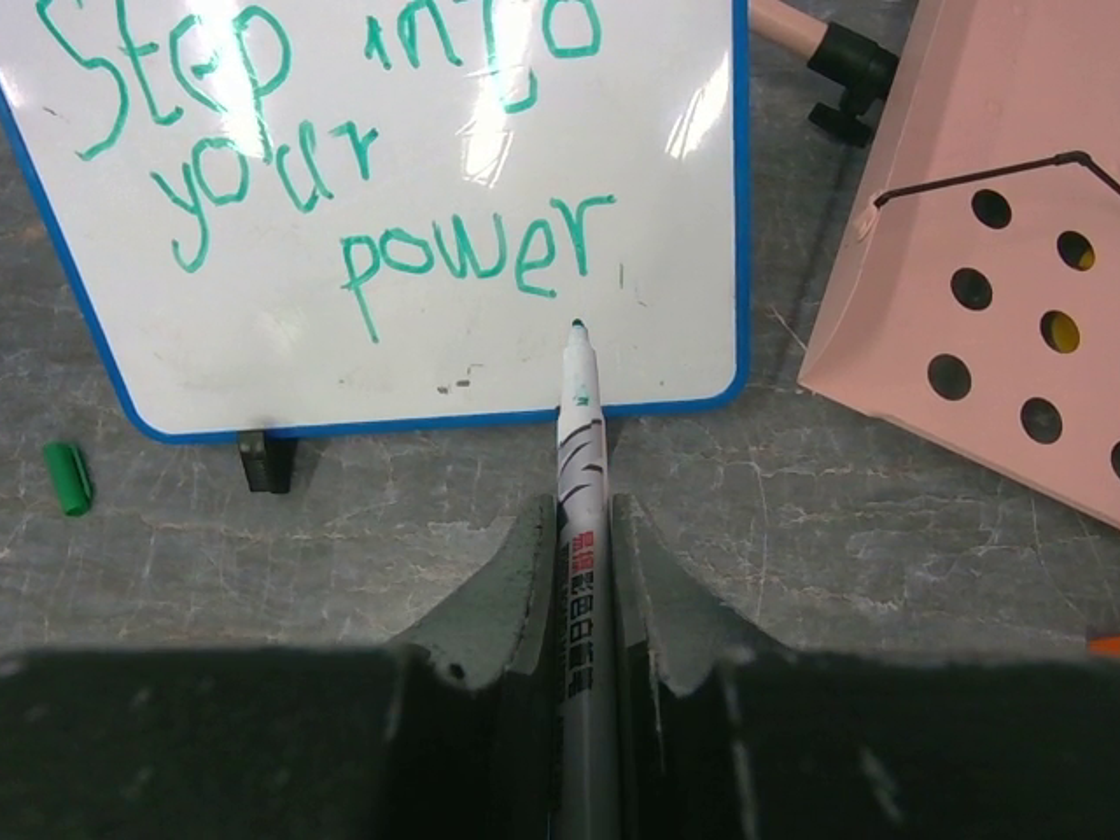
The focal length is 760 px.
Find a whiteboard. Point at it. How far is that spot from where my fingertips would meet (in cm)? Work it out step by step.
Where the fingertips would meet: pixel (590, 509), depth: about 14.9 cm
Whiteboard: pixel (366, 184), depth: about 31.0 cm
Ahead = object depth - fingertip depth = 31.0 - 14.9 = 16.1 cm
Right of the fingertips: about -9.4 cm
Down from the fingertips: about -11.5 cm
Straight-line distance = sqrt(ahead^2 + right^2 + down^2) = sqrt(16.1^2 + (-9.4)^2 + (-11.5)^2) = 21.9 cm
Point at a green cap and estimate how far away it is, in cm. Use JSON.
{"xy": [62, 454], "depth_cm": 38.8}
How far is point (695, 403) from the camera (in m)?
0.35
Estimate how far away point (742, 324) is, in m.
0.33
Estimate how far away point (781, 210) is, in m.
0.41
